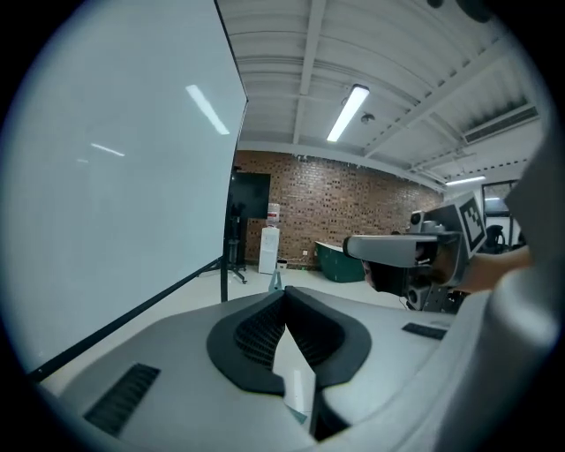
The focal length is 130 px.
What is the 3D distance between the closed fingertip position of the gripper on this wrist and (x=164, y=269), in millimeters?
324

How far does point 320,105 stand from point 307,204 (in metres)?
1.727

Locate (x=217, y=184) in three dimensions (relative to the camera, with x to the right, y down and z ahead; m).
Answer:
(-0.250, -0.149, 0.467)

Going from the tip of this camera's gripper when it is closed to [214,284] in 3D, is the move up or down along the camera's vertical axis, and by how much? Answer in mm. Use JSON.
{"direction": "down", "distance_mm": 792}

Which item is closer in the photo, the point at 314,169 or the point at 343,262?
the point at 343,262

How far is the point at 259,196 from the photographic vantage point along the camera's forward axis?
1874 millimetres

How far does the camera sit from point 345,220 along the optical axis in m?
2.593

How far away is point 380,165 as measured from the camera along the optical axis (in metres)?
2.542

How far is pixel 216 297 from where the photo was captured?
1345 millimetres

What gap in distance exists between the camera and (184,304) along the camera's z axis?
1.081m

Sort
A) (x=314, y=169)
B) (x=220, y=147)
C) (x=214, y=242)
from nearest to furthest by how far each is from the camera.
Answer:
1. (x=220, y=147)
2. (x=214, y=242)
3. (x=314, y=169)

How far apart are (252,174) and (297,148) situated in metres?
1.272

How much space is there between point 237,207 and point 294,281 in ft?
4.860

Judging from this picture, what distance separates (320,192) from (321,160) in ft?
2.291

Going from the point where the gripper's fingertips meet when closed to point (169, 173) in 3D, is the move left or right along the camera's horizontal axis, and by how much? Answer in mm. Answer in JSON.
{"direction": "left", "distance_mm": 262}

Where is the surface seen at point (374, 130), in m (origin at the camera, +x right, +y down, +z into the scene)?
(1.666, -1.705, 1.823)

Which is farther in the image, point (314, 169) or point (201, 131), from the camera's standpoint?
point (314, 169)

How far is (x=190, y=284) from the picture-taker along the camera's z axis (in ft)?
4.838

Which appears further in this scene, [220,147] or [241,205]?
[241,205]

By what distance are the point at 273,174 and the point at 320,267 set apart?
2.116 metres

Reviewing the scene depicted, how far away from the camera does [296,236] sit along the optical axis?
2.587 meters

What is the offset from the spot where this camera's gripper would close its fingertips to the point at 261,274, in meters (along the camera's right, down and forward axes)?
(-0.380, 0.830, 2.107)

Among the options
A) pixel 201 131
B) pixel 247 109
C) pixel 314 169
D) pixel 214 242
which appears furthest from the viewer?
pixel 314 169

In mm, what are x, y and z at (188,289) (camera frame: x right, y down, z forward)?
(-1194, 828, 1366)

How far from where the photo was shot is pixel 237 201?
1866 mm

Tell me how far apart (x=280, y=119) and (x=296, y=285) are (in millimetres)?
2836

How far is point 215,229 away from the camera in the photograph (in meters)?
0.496
